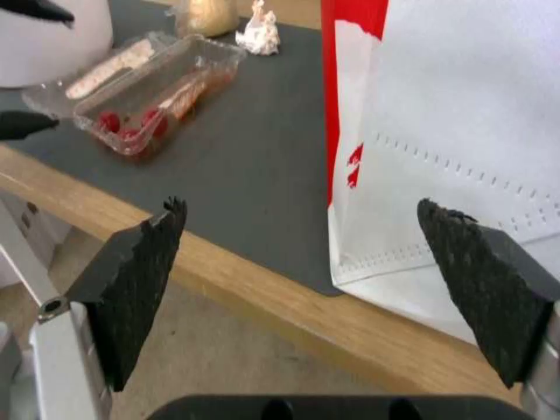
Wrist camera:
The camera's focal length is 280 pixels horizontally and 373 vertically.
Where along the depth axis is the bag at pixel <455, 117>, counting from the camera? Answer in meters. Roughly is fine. 0.13 meters
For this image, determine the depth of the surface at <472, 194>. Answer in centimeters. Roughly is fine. 14 centimeters
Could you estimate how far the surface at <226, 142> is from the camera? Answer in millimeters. 323 millimeters
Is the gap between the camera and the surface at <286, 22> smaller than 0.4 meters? no
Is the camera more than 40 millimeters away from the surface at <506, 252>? yes
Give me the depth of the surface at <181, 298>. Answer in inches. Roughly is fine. 42 inches
